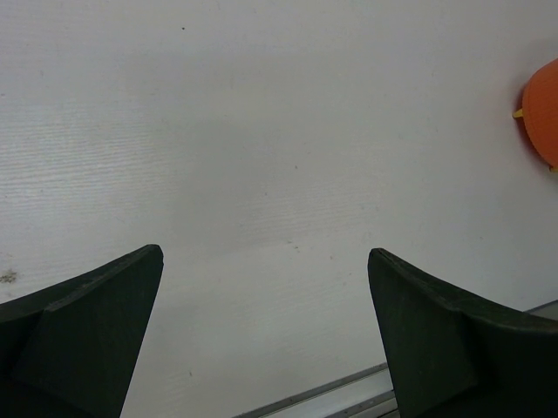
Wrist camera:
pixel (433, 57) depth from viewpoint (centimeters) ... 39.6
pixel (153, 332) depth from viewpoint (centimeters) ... 25.2
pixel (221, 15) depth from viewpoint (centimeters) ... 31.0
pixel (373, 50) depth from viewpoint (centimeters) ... 36.6
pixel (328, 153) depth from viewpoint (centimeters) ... 32.7
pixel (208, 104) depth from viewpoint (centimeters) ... 29.2
